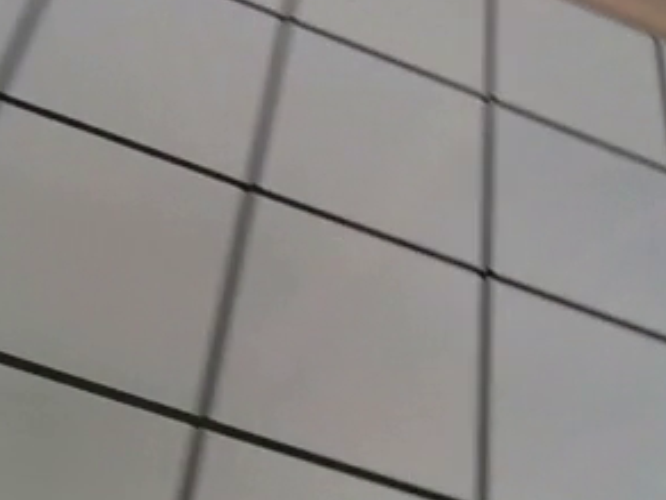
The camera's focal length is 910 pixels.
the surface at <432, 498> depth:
302 millimetres
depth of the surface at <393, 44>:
424 millimetres
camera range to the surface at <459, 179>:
392 millimetres
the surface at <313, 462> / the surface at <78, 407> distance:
78 millimetres
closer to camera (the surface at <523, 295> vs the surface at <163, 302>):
the surface at <163, 302>
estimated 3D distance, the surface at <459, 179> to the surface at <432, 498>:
145 millimetres
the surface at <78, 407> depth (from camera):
265 millimetres
